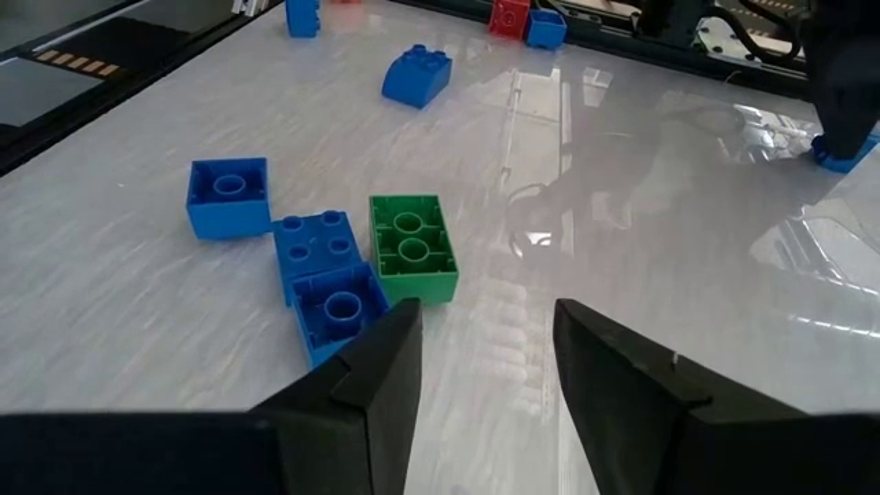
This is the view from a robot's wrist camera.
If the hand keeps moving straight where it points, how far until the fingertips are level with the green block @ <410, 248>?
[a] 3 inches [b] 6 inches [c] 22 inches [d] 11 inches
Answer:
a
Where's the green block @ <410, 248> relative to the claw, left or right?
[a] right [b] left
Answer:
b
